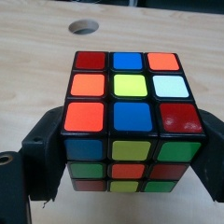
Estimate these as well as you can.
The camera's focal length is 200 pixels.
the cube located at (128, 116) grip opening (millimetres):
52
